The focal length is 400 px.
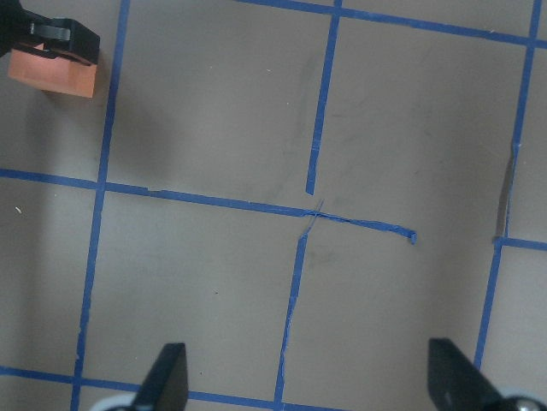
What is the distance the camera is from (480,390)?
11.0 cm

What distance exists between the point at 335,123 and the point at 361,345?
26.9 centimetres

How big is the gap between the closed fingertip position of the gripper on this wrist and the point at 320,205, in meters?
0.321

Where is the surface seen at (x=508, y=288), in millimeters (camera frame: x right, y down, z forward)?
(287, 100, 484)

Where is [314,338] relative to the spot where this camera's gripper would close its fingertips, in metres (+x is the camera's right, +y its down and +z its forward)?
(0.036, 0.102, 0.322)

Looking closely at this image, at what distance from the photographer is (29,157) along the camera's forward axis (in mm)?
462

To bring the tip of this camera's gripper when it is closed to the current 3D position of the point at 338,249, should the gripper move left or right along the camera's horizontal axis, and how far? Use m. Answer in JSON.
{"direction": "right", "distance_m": 0.064}

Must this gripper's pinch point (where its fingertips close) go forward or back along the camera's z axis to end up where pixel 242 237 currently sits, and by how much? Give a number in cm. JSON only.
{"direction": "forward", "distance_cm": 31.3}

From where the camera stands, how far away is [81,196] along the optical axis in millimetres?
466

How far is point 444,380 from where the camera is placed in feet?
0.430

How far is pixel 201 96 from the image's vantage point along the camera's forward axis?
1.515 feet

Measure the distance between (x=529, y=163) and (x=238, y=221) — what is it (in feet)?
1.166

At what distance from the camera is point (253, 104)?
46.4 centimetres

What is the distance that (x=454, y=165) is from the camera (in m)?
0.473

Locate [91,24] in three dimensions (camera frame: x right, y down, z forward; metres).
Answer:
(-0.211, -0.210, 0.455)

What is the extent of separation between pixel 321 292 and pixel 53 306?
32.2 cm

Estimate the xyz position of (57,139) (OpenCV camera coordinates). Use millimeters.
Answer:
(-253, -78, 461)

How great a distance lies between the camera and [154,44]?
0.457 meters

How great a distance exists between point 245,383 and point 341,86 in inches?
14.70

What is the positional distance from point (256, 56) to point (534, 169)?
14.08 inches

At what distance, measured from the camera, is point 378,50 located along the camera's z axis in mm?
463

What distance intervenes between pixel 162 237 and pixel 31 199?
160mm
